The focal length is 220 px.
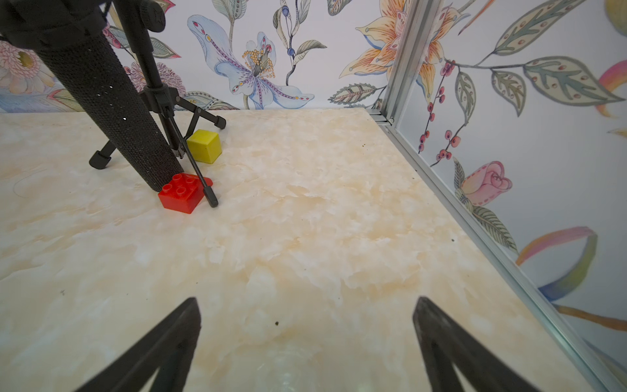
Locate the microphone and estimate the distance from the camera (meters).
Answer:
(111,111), 0.170 meters

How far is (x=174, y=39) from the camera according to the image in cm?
36.6

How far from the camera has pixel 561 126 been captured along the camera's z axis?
0.759 ft

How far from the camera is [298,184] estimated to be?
28.2 cm

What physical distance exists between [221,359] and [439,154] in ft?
1.369

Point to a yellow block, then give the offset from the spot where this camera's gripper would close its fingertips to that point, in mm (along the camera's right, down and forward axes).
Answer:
(204, 146), offset (-130, -100, 185)

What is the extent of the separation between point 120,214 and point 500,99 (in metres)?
0.473

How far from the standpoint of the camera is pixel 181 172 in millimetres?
253

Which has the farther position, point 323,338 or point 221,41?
point 221,41

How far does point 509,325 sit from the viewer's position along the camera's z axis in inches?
6.95

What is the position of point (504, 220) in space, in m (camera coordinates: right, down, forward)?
(0.263, 0.040, 0.289)

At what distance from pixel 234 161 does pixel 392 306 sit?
0.245 metres

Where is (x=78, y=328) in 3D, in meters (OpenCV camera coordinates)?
(-0.161, 0.093, 0.155)

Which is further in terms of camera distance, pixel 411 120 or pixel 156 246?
pixel 411 120

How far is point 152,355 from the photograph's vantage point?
6.9cm

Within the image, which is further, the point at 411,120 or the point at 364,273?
the point at 411,120

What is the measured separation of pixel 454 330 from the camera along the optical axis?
0.251ft

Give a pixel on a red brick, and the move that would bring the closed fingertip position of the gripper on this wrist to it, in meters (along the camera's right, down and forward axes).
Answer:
(183,193), offset (-0.126, -0.045, 0.129)

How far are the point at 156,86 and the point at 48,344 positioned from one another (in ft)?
0.707

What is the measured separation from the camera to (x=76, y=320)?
0.158 m
